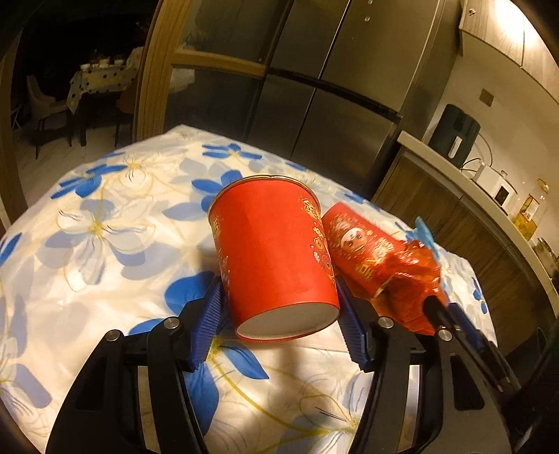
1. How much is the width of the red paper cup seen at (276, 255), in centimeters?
~5.5 cm.
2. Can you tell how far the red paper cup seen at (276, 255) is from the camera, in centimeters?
~9.1 cm.
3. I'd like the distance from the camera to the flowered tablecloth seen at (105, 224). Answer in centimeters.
~14.5 cm.
